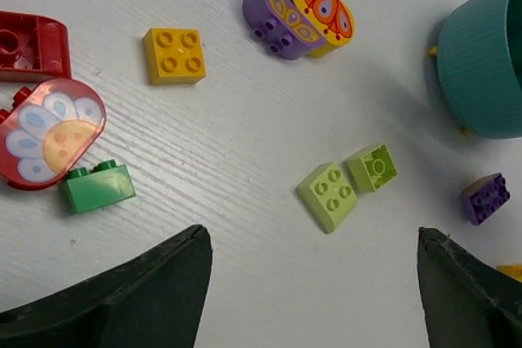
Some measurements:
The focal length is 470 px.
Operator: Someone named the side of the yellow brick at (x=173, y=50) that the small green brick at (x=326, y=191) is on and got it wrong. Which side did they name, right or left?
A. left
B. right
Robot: A
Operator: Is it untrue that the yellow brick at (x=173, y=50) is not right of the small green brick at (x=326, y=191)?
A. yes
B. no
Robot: B
